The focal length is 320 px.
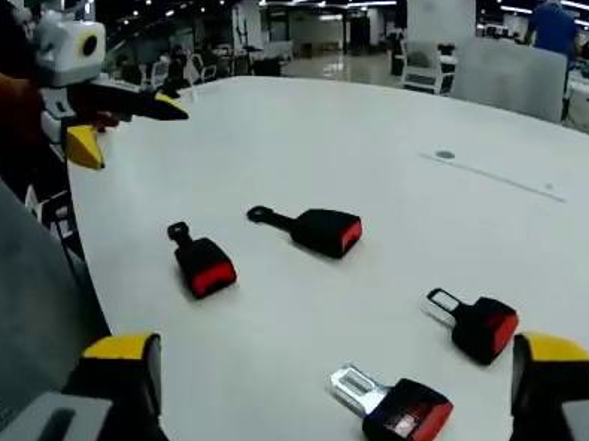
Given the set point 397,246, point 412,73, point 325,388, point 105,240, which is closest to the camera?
point 325,388

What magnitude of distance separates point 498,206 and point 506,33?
6.14 metres

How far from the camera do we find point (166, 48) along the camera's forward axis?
216.24 inches

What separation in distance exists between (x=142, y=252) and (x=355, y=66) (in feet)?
18.16

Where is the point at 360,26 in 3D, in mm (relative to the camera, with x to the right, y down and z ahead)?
(1214, -3774, 5175)

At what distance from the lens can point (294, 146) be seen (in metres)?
0.65

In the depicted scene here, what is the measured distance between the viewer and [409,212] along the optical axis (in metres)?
0.40

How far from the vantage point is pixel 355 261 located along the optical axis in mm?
332

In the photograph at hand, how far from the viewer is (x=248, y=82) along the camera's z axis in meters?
1.55

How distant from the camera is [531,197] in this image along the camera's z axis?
1.333ft

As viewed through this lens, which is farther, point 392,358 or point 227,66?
point 227,66

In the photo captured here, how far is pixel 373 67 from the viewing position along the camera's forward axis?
480.0 cm

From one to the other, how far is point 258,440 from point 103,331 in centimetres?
20.7

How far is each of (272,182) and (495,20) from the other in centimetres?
660.8

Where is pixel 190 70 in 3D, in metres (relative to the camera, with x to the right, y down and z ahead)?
(-1.817, -2.487, 4.688)

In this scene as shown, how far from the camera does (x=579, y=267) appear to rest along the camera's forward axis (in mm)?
262

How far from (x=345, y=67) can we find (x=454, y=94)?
459.8 cm

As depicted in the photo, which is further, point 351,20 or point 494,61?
point 351,20

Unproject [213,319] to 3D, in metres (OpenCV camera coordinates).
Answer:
(-0.076, 0.093, 0.279)

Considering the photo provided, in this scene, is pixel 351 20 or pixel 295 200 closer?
pixel 295 200

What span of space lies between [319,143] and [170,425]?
0.58 metres

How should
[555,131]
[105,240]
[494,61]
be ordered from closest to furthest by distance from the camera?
[105,240] → [555,131] → [494,61]

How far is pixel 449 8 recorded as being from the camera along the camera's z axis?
3.63 meters
